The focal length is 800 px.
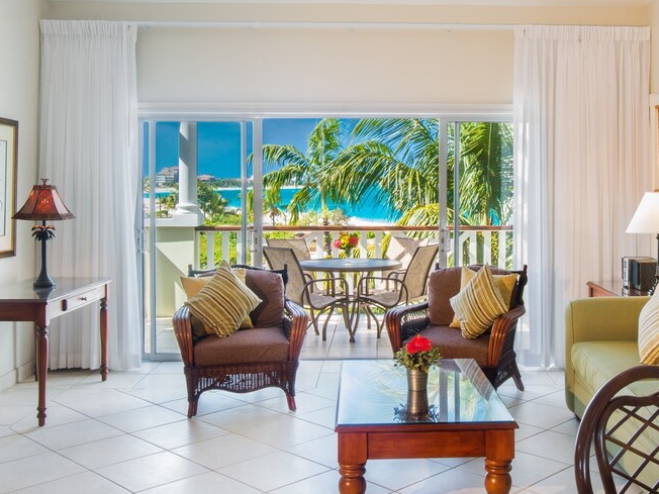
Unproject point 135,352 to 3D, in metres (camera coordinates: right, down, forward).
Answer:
(-1.47, 0.80, 6.07)

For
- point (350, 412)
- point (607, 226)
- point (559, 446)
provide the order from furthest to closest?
point (607, 226) > point (559, 446) > point (350, 412)

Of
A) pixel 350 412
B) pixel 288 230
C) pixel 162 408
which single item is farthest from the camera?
pixel 288 230

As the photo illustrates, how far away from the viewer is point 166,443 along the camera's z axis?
168 inches

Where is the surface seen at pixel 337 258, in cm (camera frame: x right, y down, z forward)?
(7, 11, 787)

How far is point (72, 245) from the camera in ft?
19.7

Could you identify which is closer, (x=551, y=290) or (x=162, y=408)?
(x=162, y=408)

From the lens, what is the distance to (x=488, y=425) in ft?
10.3

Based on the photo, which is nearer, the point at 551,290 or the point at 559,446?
the point at 559,446

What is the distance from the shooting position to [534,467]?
151 inches

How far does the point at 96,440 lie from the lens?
4.31 meters

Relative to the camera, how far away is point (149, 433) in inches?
175

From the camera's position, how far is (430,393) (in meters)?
3.65

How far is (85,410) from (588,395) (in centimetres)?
298

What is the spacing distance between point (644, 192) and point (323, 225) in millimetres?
3425

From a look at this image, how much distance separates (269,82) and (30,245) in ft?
7.07

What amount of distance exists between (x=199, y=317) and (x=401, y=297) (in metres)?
2.44

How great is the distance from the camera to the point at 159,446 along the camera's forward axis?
4228mm

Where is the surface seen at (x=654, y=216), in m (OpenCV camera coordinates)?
(2.00, -0.19, 4.95)

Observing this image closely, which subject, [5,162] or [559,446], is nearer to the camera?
[559,446]

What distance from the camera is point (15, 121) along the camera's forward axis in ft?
18.2

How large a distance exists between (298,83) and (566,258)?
2.42 metres

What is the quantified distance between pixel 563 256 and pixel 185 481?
354 centimetres
